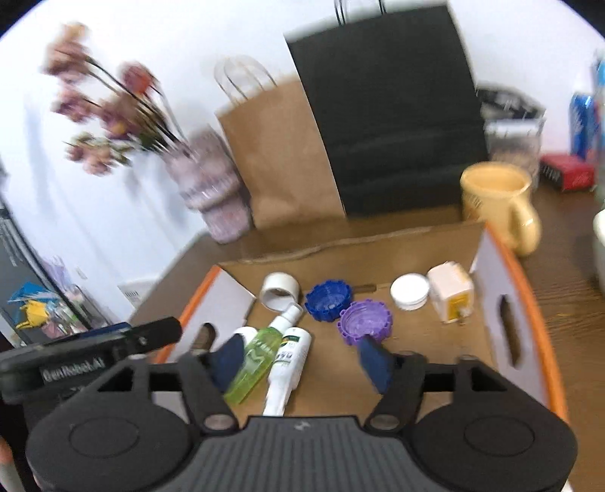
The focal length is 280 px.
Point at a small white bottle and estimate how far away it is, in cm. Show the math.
Pixel: (286, 369)
Edge pixels: (271, 368), (300, 377)
Span in the image = √((300 - 271)² + (377 - 368)²) = 30 px
Real span ≈ 2.8 cm
Depth = focal length × real span / span in the image = 280 × 2.8 / 30 = 26.1 cm
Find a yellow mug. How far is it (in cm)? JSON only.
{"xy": [492, 185], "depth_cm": 29.9}
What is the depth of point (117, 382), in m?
0.069
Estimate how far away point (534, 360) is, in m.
0.128
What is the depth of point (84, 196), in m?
0.825
